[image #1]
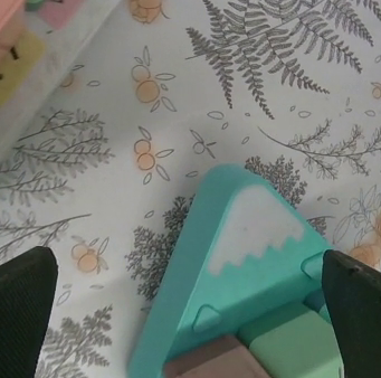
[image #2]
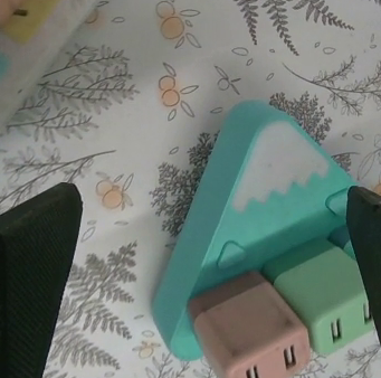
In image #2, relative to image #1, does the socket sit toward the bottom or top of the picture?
top
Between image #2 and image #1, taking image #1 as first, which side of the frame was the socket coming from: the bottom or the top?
the bottom
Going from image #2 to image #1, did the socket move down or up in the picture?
down
